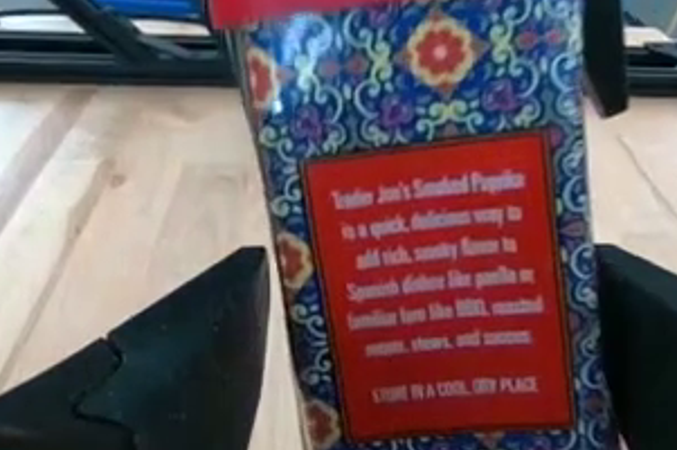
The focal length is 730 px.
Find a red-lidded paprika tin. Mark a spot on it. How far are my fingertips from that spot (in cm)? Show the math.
Where the fingertips would meet: pixel (422, 275), depth ≈ 10.9 cm
Red-lidded paprika tin: pixel (405, 34), depth ≈ 8.2 cm
Ahead = object depth - fingertip depth = 8.2 - 10.9 = -2.7 cm
Right of the fingertips ≈ -0.4 cm
Down from the fingertips ≈ -3.2 cm
Distance = sqrt(ahead^2 + right^2 + down^2) = sqrt((-2.7)^2 + (-0.4)^2 + (-3.2)^2) = 4.2 cm
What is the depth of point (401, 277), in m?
0.087
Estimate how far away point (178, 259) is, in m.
0.415
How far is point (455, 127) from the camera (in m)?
0.083
